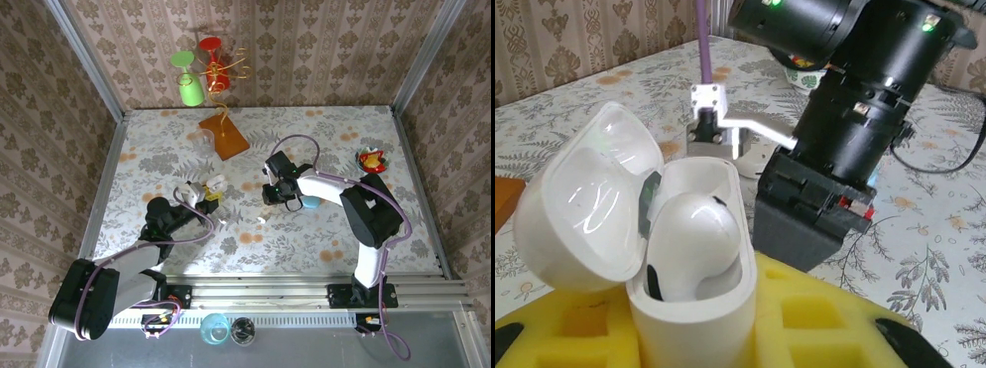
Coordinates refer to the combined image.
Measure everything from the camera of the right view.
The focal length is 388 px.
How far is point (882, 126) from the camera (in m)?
0.223
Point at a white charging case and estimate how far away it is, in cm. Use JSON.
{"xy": [694, 310], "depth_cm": 5.9}
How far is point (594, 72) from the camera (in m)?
0.701
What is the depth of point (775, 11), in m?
0.207
